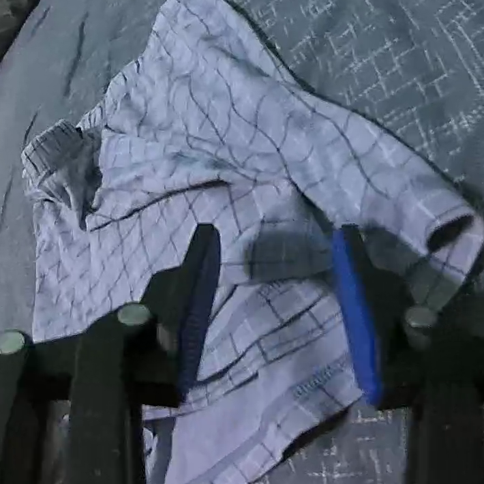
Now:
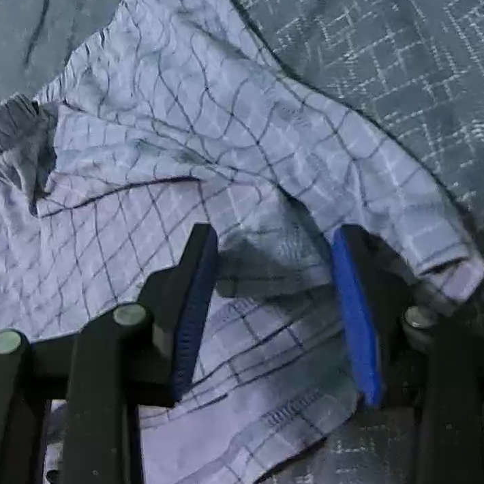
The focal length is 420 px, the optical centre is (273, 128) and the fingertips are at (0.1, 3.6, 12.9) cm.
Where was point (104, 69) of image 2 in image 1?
[141, 94]
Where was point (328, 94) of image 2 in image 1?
[335, 101]
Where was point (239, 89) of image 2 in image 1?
[260, 104]
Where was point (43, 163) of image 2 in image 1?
[90, 182]
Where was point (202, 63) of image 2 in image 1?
[228, 82]
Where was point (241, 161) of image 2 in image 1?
[262, 164]
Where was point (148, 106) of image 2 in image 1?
[183, 124]
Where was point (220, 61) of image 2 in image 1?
[243, 79]
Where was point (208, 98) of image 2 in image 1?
[235, 113]
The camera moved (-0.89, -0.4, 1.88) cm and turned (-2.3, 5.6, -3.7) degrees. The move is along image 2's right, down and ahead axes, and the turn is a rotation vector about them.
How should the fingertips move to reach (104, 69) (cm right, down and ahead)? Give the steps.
Match in image 1: (141, 94)
Lens distortion: too large to triangulate
Depth by eye ≈ 22.2 cm
Right of the camera ≈ -9.6 cm
Down from the camera ≈ -3.4 cm
Offset = (right, down, depth) - fingertips = (-9.6, -3.4, 22.2) - (0.1, 3.6, 12.9) = (-9.7, -7.0, 9.3) cm
Between the fingers? no
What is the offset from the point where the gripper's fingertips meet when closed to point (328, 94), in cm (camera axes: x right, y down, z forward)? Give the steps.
Match in image 1: (335, 101)
Lens distortion: small
With the camera's turn undone = (335, 101) rotated by (2.3, -5.6, 3.7) degrees = (296, 87)
Disparity in x = 296 - 328 = -32 px
Pixels from centre = 296 - 273 = 23 px
Depth = (focal length × move right - pixels from centre × move ahead) / disparity = (420 × (-0.89) - 23 × 1.88) / (-32) = (-373.8 - 43.24) / (-32) = -417.04 / (-32) = 13.0 cm
Right of the camera = (x - centre x) × depth / focal length = (328 - 273) × 13.0 / 420 = 1.7 cm
Down from the camera = (y - centre y) × depth / focal length = (94 - 128) × 13.0 / 420 = -1.1 cm
Offset = (right, down, depth) - fingertips = (1.7, -1.1, 13.0) - (0.1, 3.6, 12.9) = (1.6, -4.7, 0.1) cm
Between the fingers? no
